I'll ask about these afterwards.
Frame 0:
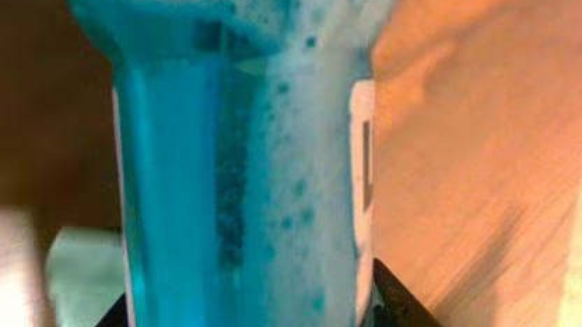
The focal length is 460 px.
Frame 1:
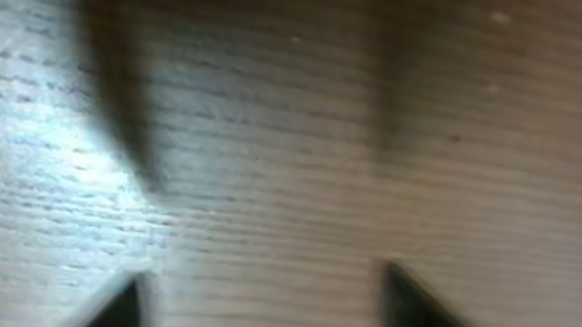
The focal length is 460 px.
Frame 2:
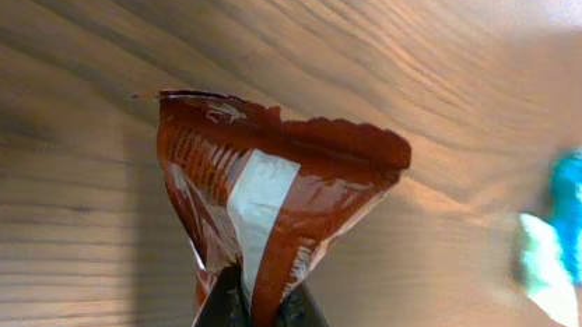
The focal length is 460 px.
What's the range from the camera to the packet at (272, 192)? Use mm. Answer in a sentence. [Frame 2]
The packet at (272, 192) is at a depth of 78 mm.
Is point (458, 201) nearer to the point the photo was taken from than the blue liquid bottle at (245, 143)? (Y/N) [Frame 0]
N
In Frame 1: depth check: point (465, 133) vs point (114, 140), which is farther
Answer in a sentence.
Looking at point (465, 133) and point (114, 140), the one further back is point (465, 133).
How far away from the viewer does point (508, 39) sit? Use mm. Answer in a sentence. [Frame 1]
From where the picture was taken, point (508, 39) is about 104 mm away.
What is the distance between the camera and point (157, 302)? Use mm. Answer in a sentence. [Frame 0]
Point (157, 302) sits 58 mm from the camera.
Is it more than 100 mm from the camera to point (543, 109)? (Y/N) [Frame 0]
Y
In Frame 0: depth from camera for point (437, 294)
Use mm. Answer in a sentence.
The depth of point (437, 294) is 250 mm.
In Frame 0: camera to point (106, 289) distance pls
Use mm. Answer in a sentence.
The scene depth at point (106, 289) is 115 mm.
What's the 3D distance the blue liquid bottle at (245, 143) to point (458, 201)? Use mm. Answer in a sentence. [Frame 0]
The Euclidean distance from the blue liquid bottle at (245, 143) to point (458, 201) measures 198 mm.
